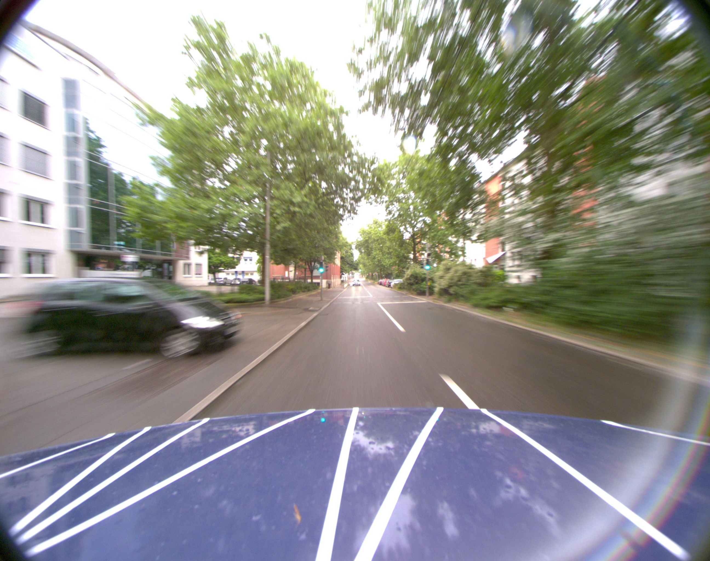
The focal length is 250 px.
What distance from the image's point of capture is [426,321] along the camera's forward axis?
374 inches

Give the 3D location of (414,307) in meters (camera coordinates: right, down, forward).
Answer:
(3.18, 1.36, 13.78)

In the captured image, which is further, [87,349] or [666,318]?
[87,349]

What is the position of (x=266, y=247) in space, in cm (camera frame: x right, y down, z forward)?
(-569, -227, 1578)

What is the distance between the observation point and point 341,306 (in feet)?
51.7

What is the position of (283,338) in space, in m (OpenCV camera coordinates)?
(-2.14, 1.63, 7.35)

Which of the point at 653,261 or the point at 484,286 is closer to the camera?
the point at 653,261

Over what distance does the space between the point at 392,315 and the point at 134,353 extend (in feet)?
28.4

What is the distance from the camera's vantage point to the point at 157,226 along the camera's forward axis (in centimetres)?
1466

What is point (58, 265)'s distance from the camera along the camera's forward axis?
17.0 m

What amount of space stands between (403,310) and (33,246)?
76.3 ft

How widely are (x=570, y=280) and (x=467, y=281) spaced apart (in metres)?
7.27

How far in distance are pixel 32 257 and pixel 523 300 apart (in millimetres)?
29853

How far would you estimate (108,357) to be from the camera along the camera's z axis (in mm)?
5229

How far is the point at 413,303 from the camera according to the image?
1628 centimetres

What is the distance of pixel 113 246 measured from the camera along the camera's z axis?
2329cm

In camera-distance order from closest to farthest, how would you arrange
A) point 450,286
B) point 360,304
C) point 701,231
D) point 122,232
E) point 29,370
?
1. point 701,231
2. point 29,370
3. point 450,286
4. point 360,304
5. point 122,232

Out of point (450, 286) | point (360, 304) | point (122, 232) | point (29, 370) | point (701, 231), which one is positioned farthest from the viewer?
point (122, 232)

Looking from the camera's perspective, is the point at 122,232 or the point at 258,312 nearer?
the point at 258,312

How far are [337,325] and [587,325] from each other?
22.9 feet

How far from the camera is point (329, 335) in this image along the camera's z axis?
304 inches

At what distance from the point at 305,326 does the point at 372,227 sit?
204 feet

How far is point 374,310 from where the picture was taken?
1353cm
